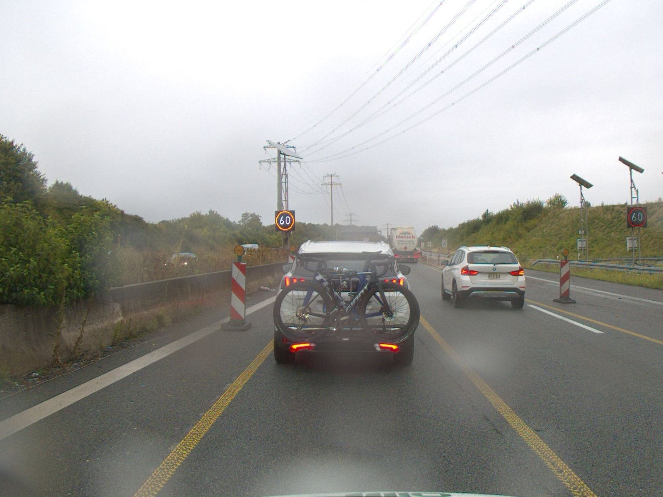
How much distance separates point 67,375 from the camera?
8.01 m

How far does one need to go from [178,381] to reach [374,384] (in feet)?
7.30

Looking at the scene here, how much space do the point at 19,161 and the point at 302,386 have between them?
68.0 m

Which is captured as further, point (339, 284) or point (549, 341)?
point (549, 341)

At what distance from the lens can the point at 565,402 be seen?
6568mm

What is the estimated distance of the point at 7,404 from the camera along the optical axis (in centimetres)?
664

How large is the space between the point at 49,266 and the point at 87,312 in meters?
1.42

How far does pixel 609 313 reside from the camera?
15.6 meters

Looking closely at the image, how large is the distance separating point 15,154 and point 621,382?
70385 mm

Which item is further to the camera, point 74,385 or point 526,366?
point 526,366

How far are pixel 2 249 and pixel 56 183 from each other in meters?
77.3

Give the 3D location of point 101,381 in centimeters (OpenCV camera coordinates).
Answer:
(-257, 142, 765)

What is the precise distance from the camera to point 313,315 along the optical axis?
24.7 ft

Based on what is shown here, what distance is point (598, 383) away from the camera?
24.5ft

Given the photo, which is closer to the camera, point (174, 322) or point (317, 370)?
point (317, 370)

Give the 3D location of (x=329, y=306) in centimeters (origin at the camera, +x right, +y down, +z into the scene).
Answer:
(-2, 67, 809)

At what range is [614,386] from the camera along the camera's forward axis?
7.32 m

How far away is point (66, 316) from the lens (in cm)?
860

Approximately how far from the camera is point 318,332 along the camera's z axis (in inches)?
296

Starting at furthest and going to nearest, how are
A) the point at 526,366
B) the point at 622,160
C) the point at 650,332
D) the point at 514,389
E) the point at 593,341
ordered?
the point at 622,160
the point at 650,332
the point at 593,341
the point at 526,366
the point at 514,389

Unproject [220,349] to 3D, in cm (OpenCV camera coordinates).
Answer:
(-163, 141, 994)

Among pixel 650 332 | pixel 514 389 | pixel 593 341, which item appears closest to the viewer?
pixel 514 389

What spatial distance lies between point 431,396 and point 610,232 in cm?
7337
